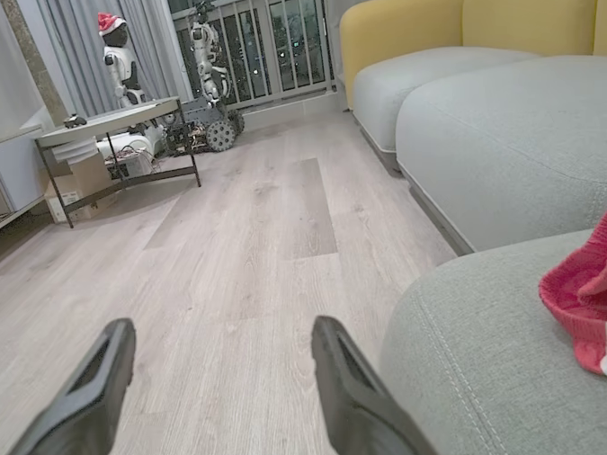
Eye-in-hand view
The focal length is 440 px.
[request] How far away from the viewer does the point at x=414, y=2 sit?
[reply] Around 2.780m.
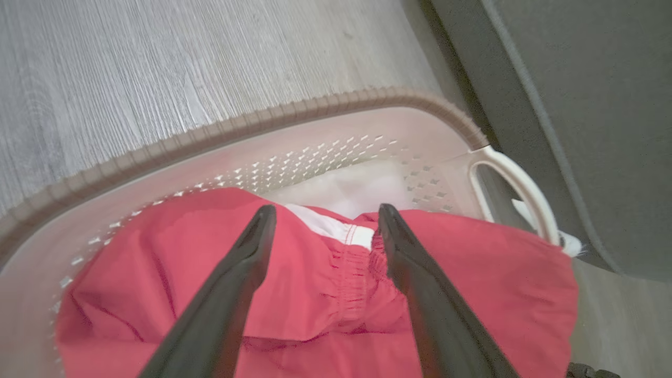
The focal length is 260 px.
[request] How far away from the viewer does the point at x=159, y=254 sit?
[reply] Around 0.144m.
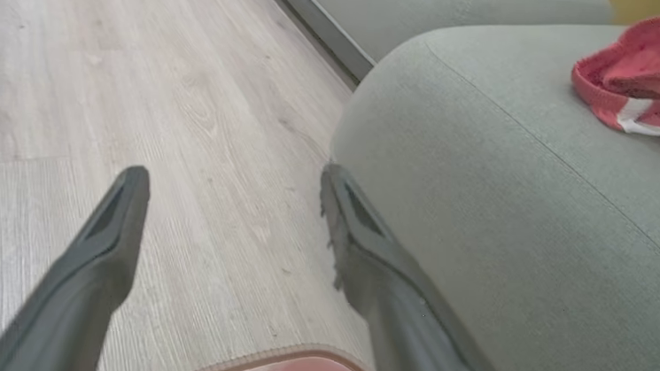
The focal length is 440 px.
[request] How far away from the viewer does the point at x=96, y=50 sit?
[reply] Around 0.826m.
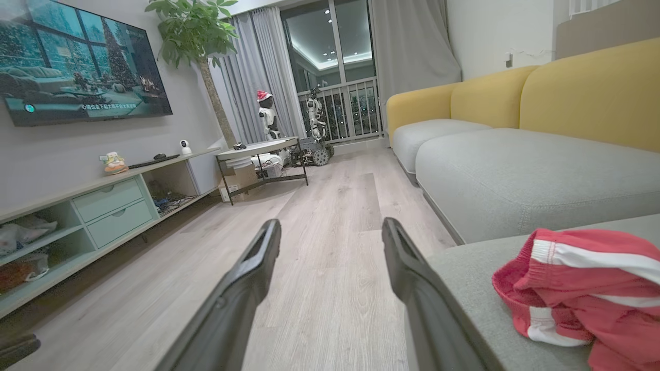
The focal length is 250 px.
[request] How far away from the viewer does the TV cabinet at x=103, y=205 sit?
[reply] Around 1.450m.
